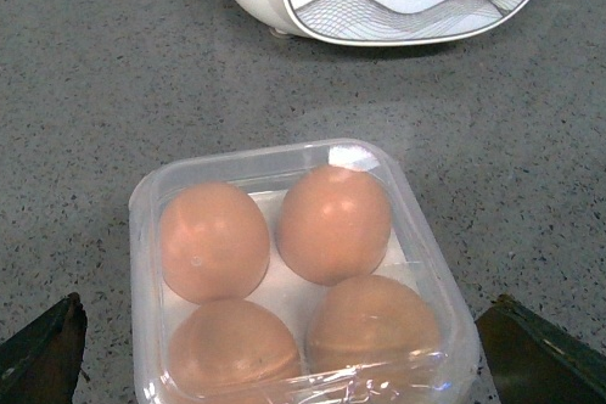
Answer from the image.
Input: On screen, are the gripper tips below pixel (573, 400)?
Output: Nope
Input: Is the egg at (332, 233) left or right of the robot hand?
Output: Right
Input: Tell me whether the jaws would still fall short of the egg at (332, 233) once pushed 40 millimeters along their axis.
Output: Yep
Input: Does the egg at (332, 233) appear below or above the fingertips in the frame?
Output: Above
